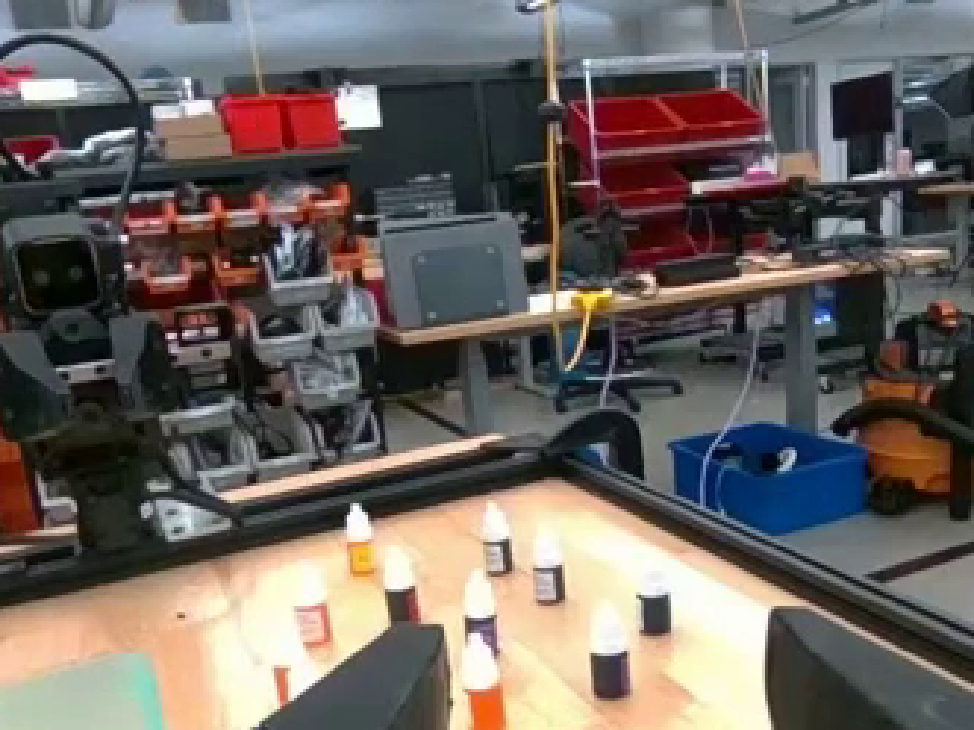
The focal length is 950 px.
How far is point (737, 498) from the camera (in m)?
2.81
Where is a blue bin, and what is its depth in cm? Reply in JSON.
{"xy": [804, 495], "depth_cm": 283.0}
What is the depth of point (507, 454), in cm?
85.5
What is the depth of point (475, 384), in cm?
272.6
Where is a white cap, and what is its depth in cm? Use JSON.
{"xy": [478, 672], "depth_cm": 45.1}
